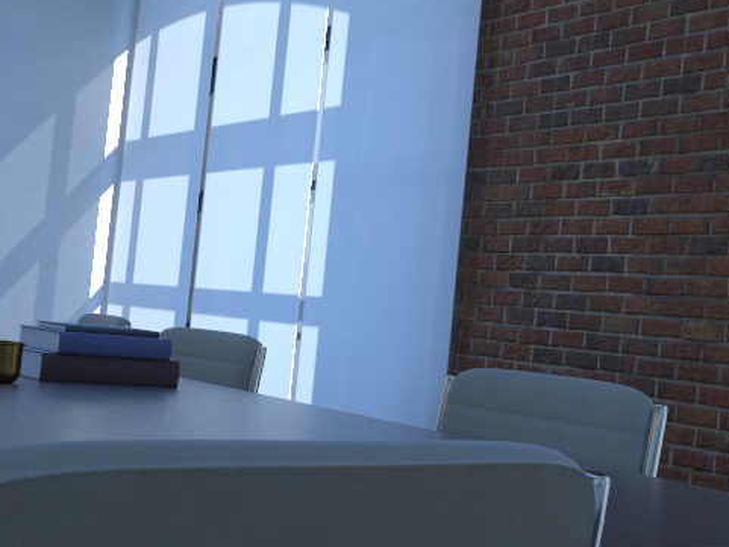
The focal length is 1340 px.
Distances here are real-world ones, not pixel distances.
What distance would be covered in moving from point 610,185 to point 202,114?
3.41 metres

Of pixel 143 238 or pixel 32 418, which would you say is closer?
pixel 32 418

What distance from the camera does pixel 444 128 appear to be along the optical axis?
17.5 ft

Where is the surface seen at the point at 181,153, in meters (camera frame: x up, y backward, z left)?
(0.67, -7.63, 1.02)

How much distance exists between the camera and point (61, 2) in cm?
831

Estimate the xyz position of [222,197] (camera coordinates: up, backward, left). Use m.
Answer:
(0.40, -7.10, 0.74)

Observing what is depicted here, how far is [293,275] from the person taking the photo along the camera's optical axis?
20.7ft

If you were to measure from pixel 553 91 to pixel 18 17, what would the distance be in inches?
173

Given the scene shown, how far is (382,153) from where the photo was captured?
5727 millimetres

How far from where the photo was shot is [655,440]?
212 cm

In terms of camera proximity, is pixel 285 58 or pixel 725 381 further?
pixel 285 58

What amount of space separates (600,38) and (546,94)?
33 centimetres

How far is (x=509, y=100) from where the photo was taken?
16.7 feet

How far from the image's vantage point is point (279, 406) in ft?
8.49

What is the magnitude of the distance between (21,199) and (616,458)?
6576 millimetres

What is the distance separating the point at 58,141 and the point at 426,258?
3.71 metres

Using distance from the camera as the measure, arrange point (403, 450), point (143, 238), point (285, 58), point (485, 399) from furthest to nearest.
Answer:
point (143, 238)
point (285, 58)
point (485, 399)
point (403, 450)

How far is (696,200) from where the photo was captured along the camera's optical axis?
4176mm

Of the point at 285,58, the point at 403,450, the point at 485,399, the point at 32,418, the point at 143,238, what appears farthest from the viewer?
the point at 143,238

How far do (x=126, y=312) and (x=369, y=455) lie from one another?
747 centimetres

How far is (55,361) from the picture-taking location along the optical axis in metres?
2.74

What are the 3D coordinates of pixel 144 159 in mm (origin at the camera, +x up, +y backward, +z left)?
(677, -8103, 1299)

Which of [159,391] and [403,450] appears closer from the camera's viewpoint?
[403,450]
